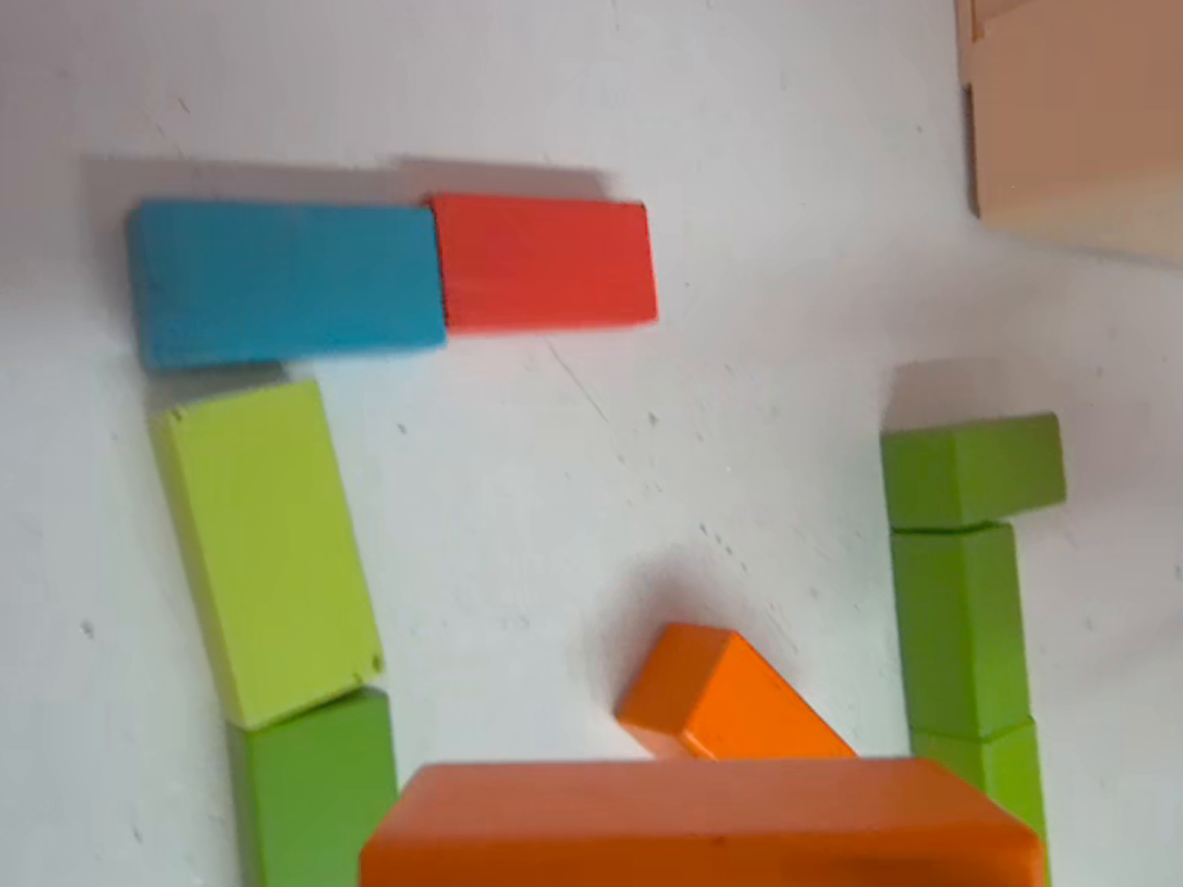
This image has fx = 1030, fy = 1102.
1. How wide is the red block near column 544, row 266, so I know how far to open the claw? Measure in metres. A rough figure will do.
~0.03 metres
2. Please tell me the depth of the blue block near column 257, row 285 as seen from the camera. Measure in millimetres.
~205 millimetres
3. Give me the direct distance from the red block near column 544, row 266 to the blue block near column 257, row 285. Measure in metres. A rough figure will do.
~0.07 metres
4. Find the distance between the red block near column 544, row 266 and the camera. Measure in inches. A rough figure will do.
~10 inches
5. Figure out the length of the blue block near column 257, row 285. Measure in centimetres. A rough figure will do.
~6 centimetres
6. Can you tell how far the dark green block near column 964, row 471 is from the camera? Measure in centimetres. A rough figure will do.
~32 centimetres
